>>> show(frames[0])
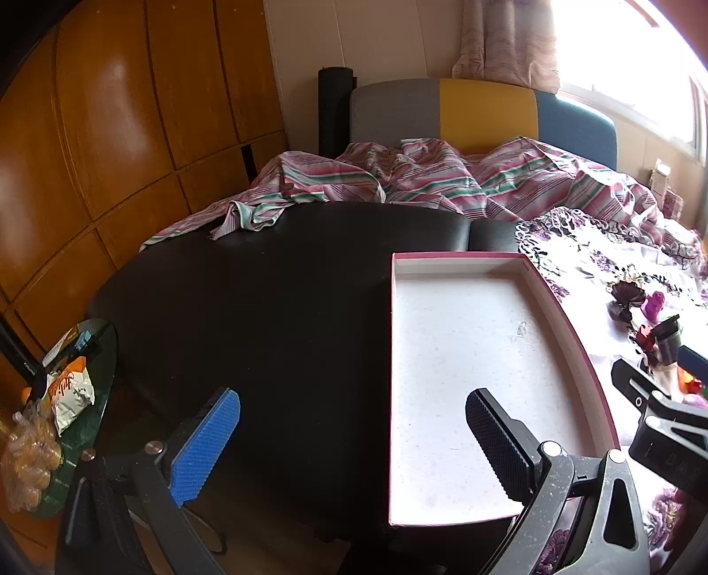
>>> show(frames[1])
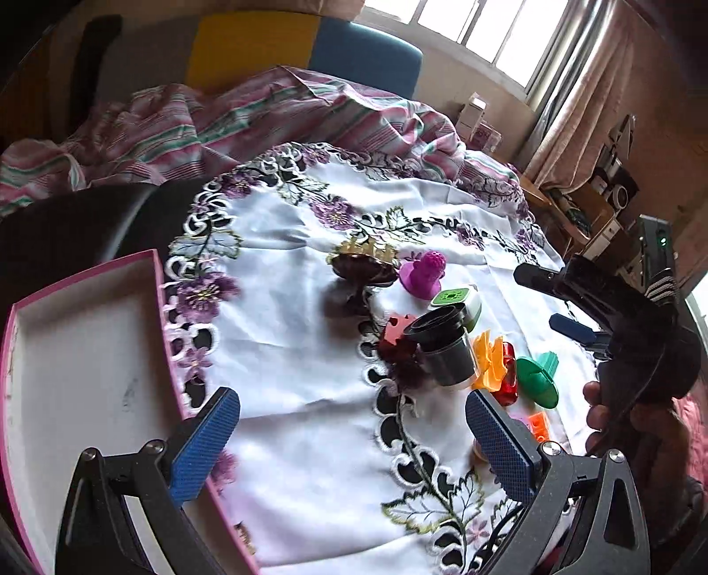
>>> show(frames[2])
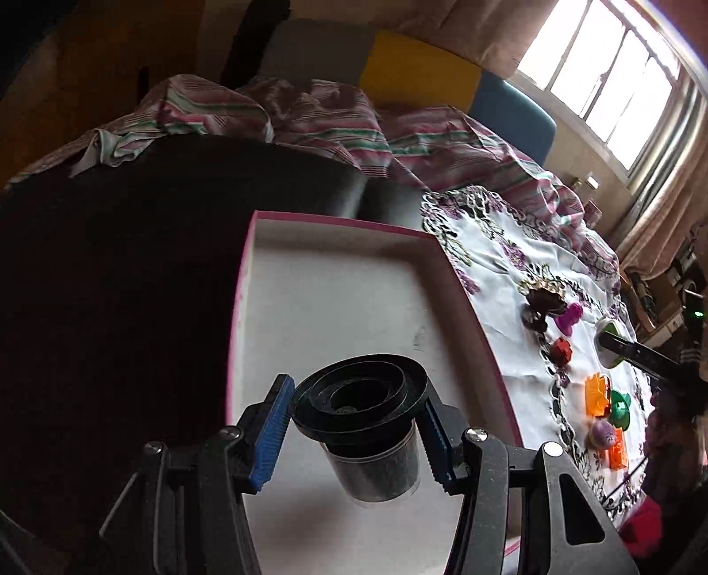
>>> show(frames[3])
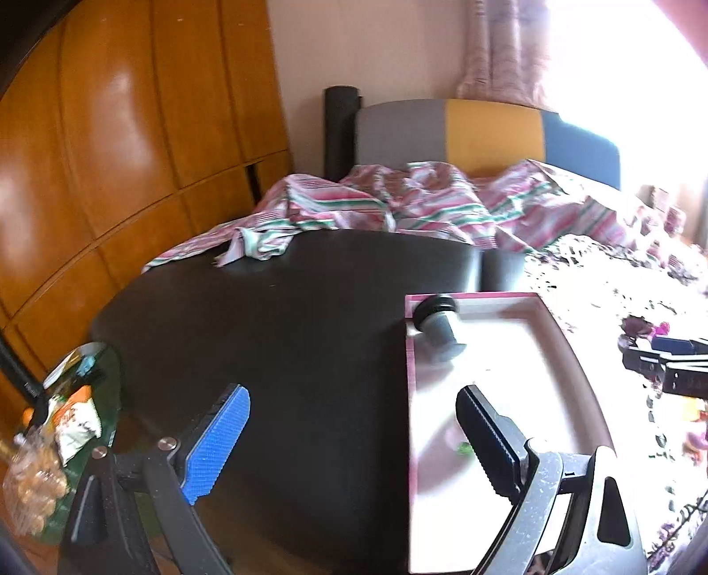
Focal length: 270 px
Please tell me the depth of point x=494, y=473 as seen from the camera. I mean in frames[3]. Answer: Approximately 6.7 cm.
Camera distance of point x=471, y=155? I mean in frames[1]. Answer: I'd say 51.0 cm.
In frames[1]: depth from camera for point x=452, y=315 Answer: About 21.3 cm.
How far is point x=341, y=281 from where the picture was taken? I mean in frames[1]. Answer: Around 27.2 cm.
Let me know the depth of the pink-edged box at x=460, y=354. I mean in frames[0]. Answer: Approximately 24.2 cm.
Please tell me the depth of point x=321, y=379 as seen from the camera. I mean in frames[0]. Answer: About 25.1 cm from the camera.
